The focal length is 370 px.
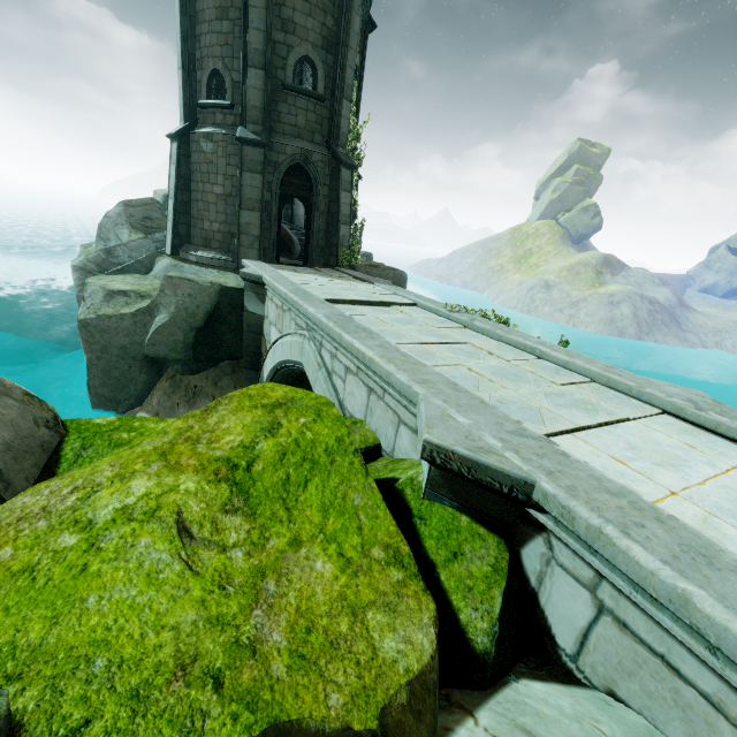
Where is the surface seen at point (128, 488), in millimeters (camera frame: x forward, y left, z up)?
(2488, 1621, -813)

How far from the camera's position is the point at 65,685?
144cm

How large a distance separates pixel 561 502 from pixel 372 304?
725 centimetres

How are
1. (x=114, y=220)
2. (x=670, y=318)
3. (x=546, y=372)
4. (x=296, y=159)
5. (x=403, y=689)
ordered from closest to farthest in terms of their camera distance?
1. (x=403, y=689)
2. (x=546, y=372)
3. (x=296, y=159)
4. (x=114, y=220)
5. (x=670, y=318)

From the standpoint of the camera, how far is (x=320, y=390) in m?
6.68

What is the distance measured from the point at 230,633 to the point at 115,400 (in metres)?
12.6

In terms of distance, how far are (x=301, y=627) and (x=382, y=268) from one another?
1406 cm

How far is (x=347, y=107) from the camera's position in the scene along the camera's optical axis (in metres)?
13.4

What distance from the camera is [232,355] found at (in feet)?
39.8

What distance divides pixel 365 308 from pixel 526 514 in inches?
262

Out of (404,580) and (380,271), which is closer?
(404,580)

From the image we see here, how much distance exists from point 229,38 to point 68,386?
14.6m

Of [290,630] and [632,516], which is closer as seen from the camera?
[290,630]

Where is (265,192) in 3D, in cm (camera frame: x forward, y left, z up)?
(1262, 353, 602)

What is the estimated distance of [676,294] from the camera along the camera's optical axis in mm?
44562

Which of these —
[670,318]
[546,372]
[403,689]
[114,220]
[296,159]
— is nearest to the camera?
[403,689]

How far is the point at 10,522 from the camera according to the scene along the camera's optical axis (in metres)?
2.28

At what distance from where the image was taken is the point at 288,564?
2441 mm

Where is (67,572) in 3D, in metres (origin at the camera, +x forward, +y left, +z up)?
(1.92, 1.57, -1.06)

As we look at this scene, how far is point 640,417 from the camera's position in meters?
4.74

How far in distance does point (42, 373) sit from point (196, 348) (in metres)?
12.3

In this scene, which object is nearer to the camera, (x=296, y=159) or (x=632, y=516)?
(x=632, y=516)

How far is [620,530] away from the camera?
2332mm
